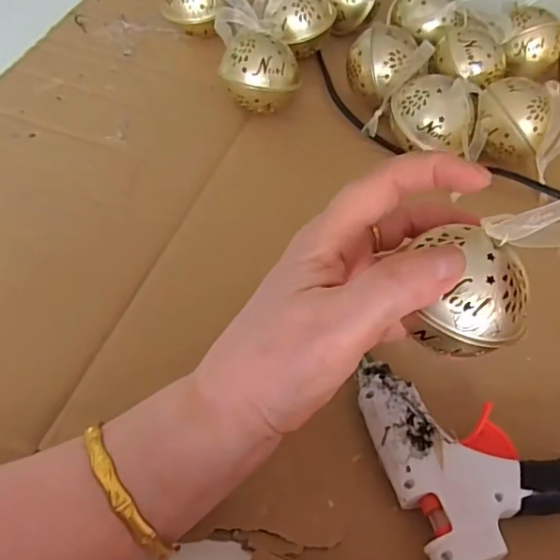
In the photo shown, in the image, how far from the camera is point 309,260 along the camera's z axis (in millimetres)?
217

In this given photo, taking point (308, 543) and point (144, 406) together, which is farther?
point (308, 543)

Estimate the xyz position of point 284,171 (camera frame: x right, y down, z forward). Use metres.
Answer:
(0.003, -0.076, 0.399)

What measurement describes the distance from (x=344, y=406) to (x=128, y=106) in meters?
0.28

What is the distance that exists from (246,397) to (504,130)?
0.890 ft

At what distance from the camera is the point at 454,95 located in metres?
0.36

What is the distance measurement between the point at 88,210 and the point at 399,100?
0.708 feet

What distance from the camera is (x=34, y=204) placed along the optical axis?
36.7cm

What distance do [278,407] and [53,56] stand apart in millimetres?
378

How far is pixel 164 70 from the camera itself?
0.45 m

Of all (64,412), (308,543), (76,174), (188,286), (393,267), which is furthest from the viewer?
(76,174)

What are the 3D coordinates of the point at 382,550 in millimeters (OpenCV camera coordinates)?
(47, 125, 261)

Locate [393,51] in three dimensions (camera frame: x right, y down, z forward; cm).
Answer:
(7.9, -15.8, 39.3)

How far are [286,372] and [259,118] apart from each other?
0.27 m

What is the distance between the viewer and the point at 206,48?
46.7 cm

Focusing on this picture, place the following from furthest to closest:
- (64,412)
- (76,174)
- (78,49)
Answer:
(78,49)
(76,174)
(64,412)

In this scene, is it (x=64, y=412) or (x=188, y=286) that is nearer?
(x=64, y=412)

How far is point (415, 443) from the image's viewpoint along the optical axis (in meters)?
0.26

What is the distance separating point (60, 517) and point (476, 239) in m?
0.19

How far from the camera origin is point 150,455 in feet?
0.69

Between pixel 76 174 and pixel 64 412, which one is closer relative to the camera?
pixel 64 412

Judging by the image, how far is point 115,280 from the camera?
340mm

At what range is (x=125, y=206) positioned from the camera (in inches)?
14.58
